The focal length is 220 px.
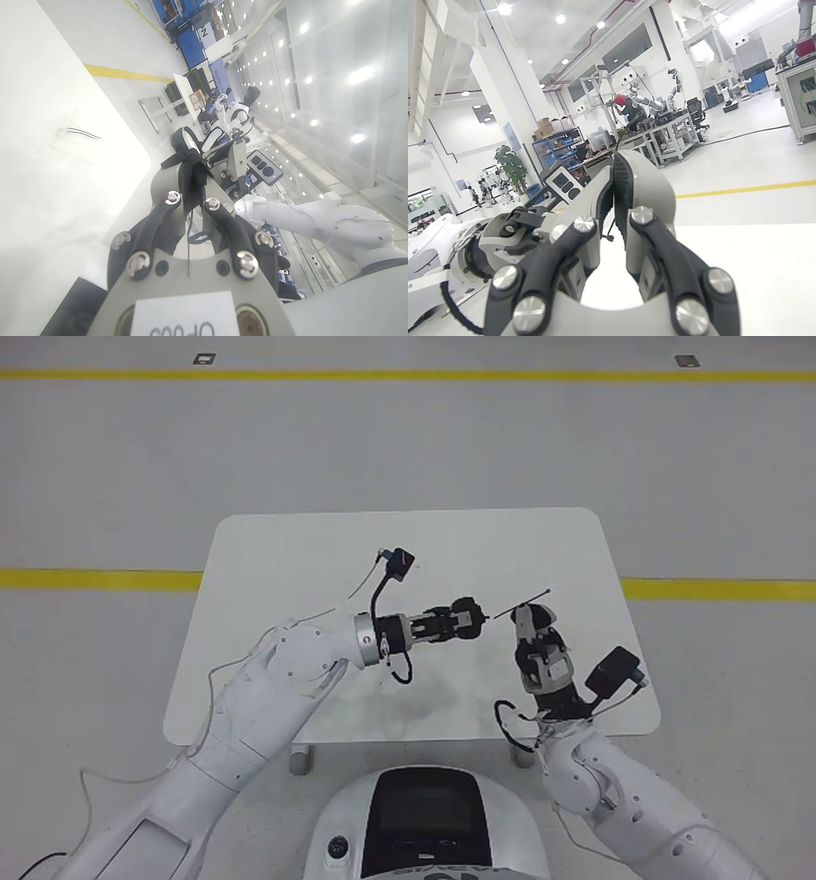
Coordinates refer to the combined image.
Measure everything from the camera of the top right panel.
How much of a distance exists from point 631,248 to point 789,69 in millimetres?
3486

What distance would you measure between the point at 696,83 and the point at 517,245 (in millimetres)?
7525

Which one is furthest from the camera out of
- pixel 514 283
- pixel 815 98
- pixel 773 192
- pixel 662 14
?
pixel 662 14

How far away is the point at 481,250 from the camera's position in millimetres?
223

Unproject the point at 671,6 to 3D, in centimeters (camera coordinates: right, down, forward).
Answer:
(189.8, -515.0, 669.6)

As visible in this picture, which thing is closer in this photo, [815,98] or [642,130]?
[815,98]

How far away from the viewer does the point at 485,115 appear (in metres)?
7.262

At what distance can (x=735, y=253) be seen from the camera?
0.499 m

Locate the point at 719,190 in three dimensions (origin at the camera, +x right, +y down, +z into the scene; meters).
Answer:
(1.218, 0.247, 2.402)

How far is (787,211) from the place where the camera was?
5.332 ft

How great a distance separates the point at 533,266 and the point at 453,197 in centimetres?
834.2

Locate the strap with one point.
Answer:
[612, 229]

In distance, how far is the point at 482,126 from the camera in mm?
7188

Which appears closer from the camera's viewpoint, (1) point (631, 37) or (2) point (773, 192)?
(2) point (773, 192)

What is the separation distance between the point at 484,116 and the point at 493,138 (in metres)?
0.792

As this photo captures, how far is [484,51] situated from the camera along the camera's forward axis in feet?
15.409

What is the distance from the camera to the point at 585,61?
24.951 ft

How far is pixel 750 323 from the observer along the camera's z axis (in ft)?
1.141
